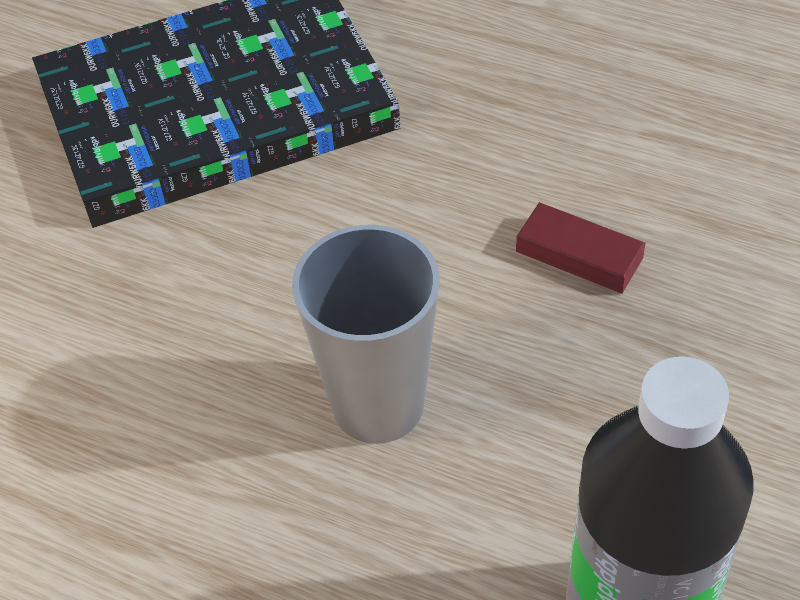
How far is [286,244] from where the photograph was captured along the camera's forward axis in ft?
2.56

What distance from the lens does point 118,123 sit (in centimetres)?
81.3

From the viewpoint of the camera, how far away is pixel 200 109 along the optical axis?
817mm

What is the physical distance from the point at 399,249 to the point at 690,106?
10.47 inches

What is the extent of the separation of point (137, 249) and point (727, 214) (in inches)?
13.07

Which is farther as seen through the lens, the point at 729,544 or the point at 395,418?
the point at 395,418

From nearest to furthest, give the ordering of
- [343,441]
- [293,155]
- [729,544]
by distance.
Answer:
[729,544]
[343,441]
[293,155]

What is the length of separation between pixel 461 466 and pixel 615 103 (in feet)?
0.88

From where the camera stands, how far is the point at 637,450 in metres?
0.50

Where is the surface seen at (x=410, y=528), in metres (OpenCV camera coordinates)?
(0.005, 0.110, 0.667)

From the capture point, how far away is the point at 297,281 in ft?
2.07

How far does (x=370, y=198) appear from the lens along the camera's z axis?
79.7 centimetres

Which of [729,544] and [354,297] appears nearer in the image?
[729,544]

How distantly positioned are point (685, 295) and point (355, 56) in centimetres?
24.9

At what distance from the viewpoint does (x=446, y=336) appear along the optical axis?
0.74m

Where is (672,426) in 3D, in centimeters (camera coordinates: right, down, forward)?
(9.3, 4.3, 47.5)

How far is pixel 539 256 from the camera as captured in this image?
76.0cm

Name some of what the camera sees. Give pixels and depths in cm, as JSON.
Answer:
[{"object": "block", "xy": [580, 247], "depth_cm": 74.9}, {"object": "bottle", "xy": [662, 493], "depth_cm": 49.9}]
